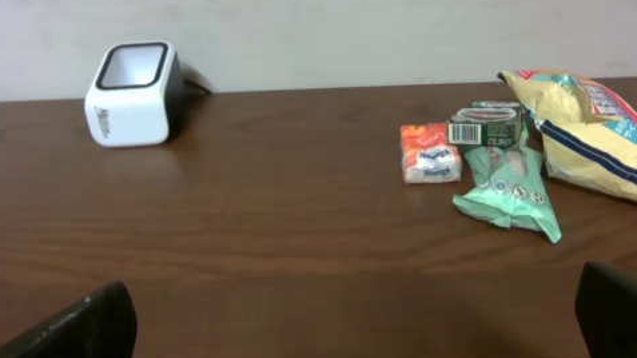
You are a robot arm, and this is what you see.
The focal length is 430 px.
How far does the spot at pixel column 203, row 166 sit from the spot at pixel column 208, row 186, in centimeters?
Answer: 4.0
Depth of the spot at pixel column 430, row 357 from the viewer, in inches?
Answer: 10.5
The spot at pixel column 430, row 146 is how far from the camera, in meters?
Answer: 0.409
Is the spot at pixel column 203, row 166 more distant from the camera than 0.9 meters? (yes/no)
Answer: no
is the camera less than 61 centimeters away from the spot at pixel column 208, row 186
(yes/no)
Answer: yes
